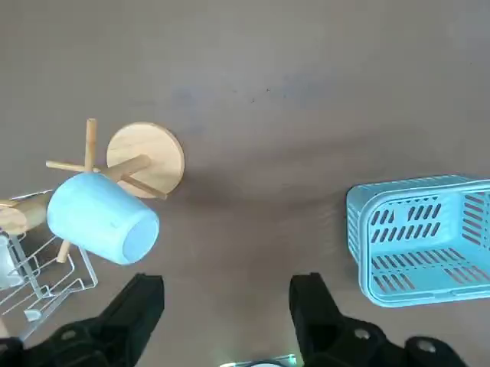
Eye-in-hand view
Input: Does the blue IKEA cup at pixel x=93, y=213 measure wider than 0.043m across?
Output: yes
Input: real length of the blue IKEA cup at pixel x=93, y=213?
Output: 0.102m
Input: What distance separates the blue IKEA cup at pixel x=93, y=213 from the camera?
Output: 0.267m
